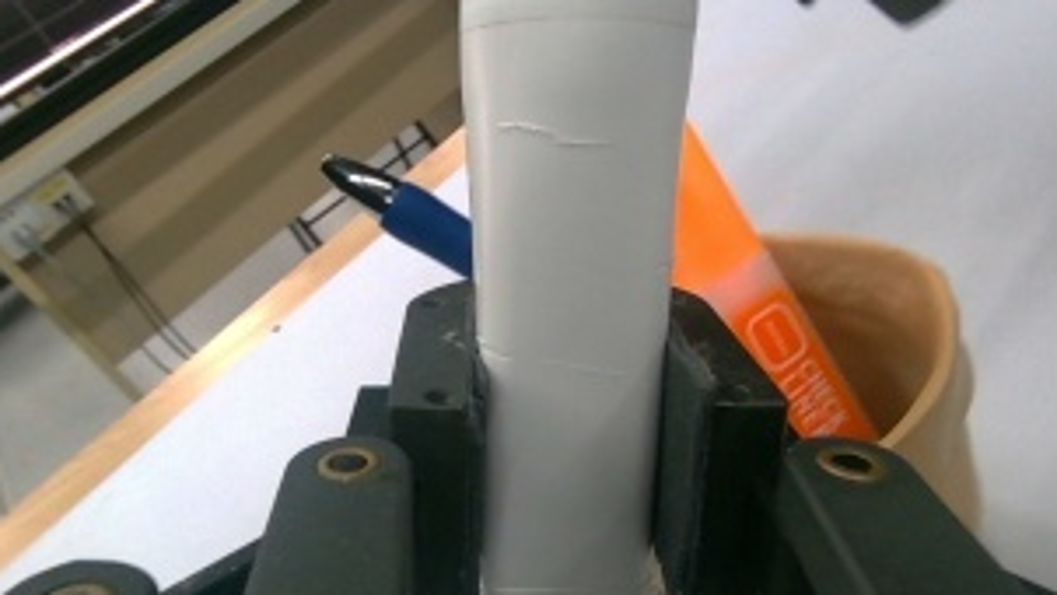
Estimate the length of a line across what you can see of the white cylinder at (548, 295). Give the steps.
Physical span ~ 2.1 cm
Edge pixels: (477, 295), (666, 295)
Span in pixels = 666 - 477 = 189 px
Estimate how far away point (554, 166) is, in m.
0.080
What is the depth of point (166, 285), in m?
1.495
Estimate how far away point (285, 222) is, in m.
1.630
